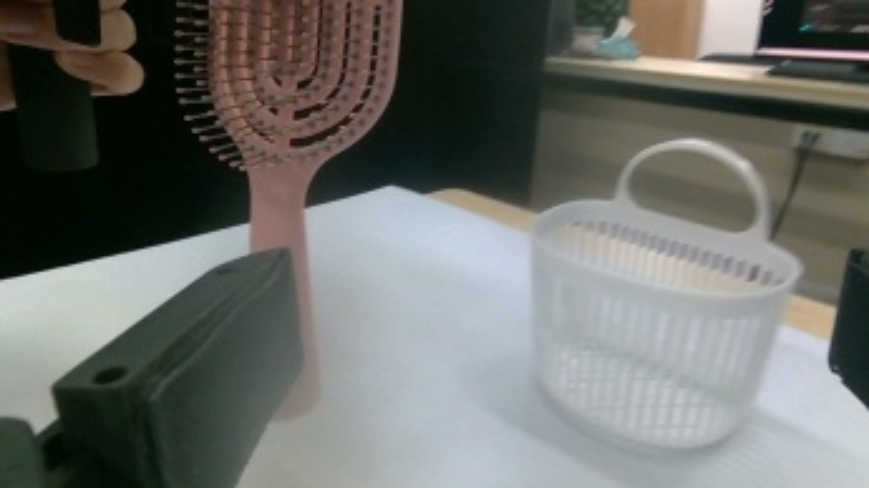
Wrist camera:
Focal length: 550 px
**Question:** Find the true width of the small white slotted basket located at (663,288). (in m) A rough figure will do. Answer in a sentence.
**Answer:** The small white slotted basket located at (663,288) is approximately 0.13 metres in width.

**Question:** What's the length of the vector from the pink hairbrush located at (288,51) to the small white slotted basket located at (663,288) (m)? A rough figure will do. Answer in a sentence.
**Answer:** In the real scene, the pink hairbrush located at (288,51) and the small white slotted basket located at (663,288) are separated by 0.18 metres, point to point.

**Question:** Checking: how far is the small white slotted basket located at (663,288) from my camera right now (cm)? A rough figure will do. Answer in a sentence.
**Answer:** From where the picture was taken, the small white slotted basket located at (663,288) is about 24 centimetres away.

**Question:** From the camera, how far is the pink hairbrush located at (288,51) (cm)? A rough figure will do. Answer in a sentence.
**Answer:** The depth of the pink hairbrush located at (288,51) is 19 centimetres.

